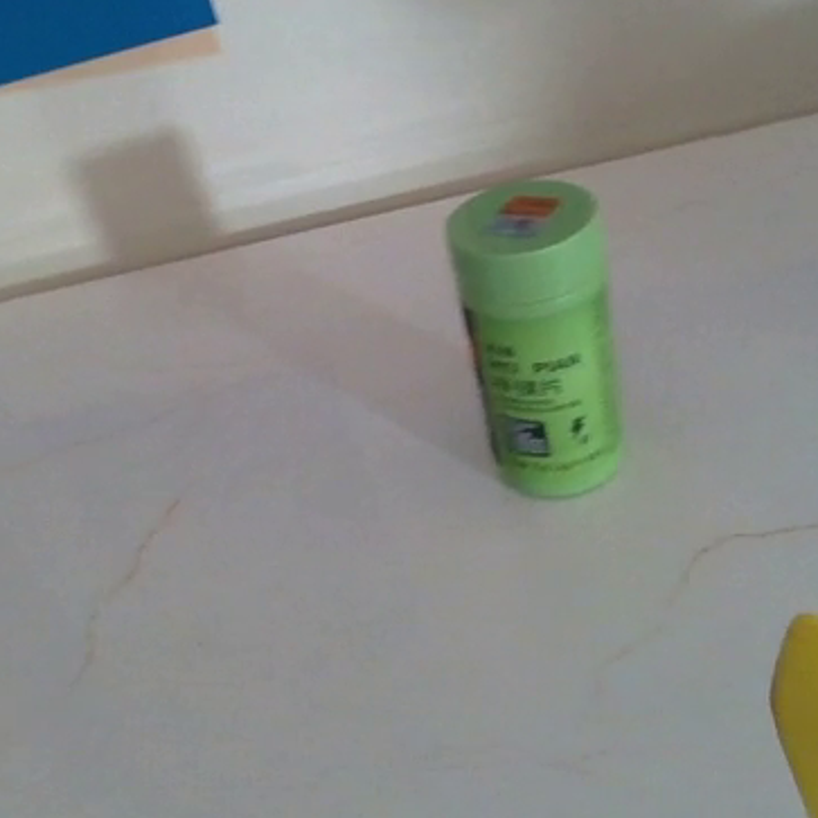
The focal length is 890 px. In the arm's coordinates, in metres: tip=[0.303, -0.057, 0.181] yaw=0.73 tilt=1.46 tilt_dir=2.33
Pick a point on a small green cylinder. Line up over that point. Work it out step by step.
Small green cylinder: at (535, 336)
Where the gripper would land: below the picture
Error right in the picture ≈ 0.046 m
Error up in the picture ≈ 0.180 m
Picture right, in the arm's axes = (cos(yaw), sin(yaw)) = (cos(0.73), sin(0.73)) = (0.745, 0.667)
Picture up, in the arm's axes = (-sin(yaw), cos(yaw)) = (-0.667, 0.745)
Move = error right × picture right + error up × picture up = 0.046 × (0.745, 0.667) + 0.180 × (-0.667, 0.745) = (-0.086, 0.165) m
Goal = tip + move = (0.303, -0.057) + (-0.086, 0.165) = (0.217, 0.108) m
Distance to move = √((-0.086)² + 0.165²) = 0.186 m
Lined up before the move (within 0.02 m)? 0.186 ≥ 0.02, so no
